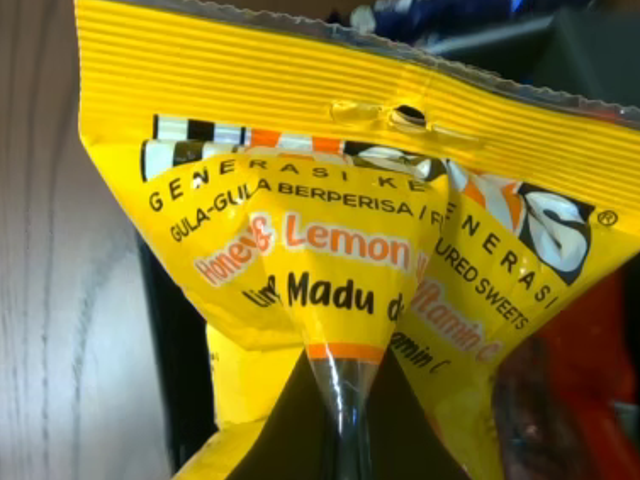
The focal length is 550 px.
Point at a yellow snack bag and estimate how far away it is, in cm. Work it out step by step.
Pixel: (382, 199)
Opposite edges: (337, 438), (411, 50)
Apparent size = sqrt((411 - 337)^2 + (438 - 50)^2) = 395 px
Physical size ≈ 5.7 cm
Distance from the camera = focal length * physical size / apparent size = 550 * 5.7 / 395 = 7.9 cm
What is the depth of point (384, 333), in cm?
7.8
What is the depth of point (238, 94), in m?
0.089
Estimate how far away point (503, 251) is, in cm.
9.5
